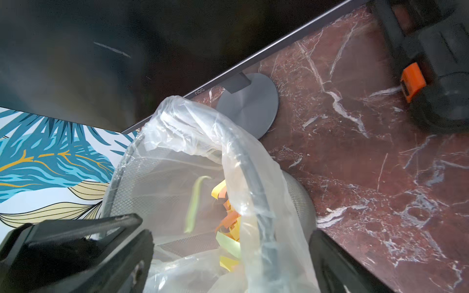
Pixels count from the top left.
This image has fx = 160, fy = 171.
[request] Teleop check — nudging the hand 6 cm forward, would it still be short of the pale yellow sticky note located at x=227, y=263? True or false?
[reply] True.
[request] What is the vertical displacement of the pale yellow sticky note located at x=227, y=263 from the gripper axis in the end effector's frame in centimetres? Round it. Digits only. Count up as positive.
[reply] -17
